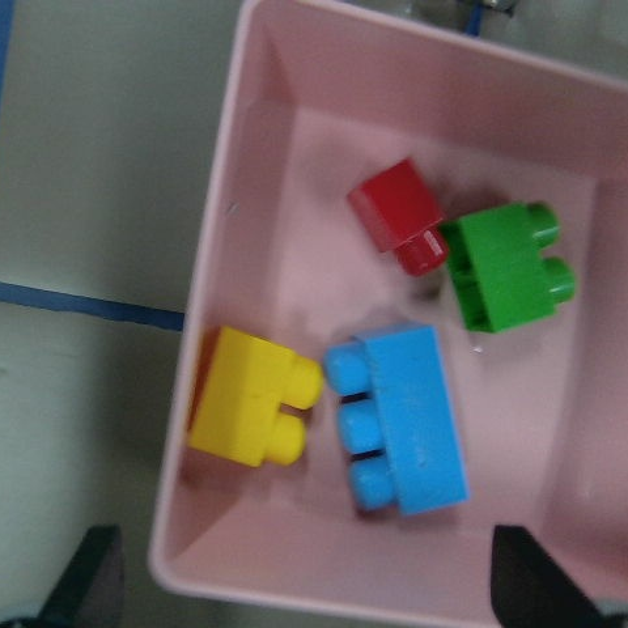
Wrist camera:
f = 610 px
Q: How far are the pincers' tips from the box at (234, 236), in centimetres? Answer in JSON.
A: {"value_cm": 20.2}
